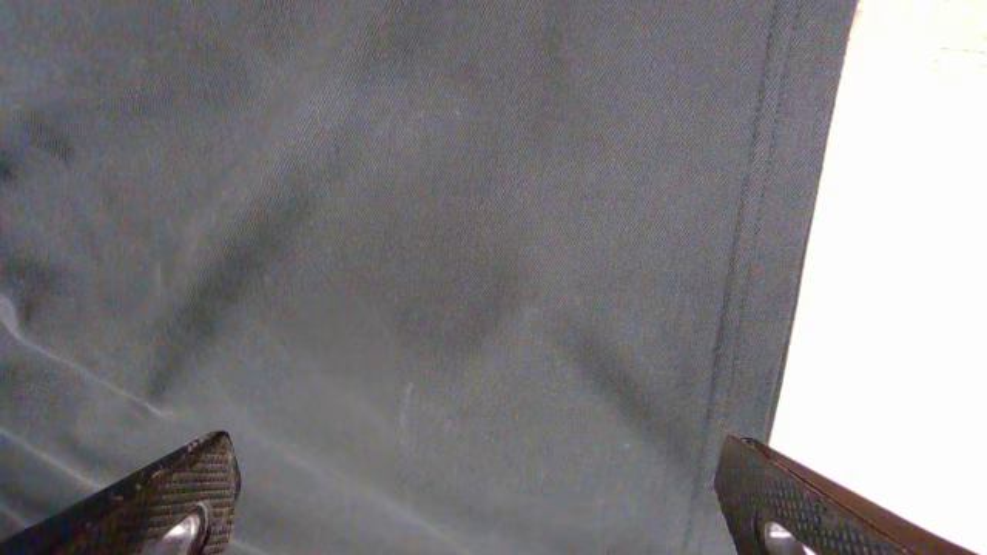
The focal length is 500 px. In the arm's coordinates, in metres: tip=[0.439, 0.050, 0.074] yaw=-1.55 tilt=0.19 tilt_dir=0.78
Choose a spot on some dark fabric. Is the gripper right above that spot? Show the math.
Dark fabric: at (406, 228)
Spot straight below the gripper: (522, 307)
Offset right in the image ≈ -0.041 m
Offset up in the image ≈ 0.026 m
Image right, in the arm's axes = (cos(yaw), sin(yaw)) = (cos(-1.55), sin(-1.55)) = (0.021, -1.000)
Image up, in the arm's axes = (-sin(yaw), cos(yaw)) = (1.000, 0.021)
Move = offset right · image right + offset up · image up = -0.041 · (0.021, -1.000) + 0.026 · (1.000, 0.021) = (0.025, 0.042) m
New position = tip + move = (0.439, 0.050) + (0.025, 0.042) = (0.464, 0.092) m
Distance to move = √(0.025² + 0.042²) = 0.049 m
Lined up (within 0.02 m)? 0.049 ≥ 0.02, so no
